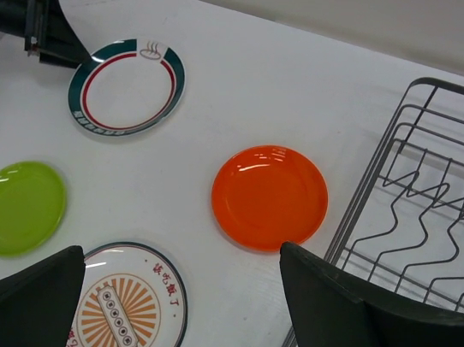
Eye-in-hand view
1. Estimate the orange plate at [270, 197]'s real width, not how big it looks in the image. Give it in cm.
15.1
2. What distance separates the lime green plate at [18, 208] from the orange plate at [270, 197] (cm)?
37.2
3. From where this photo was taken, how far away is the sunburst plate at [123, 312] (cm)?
43.2
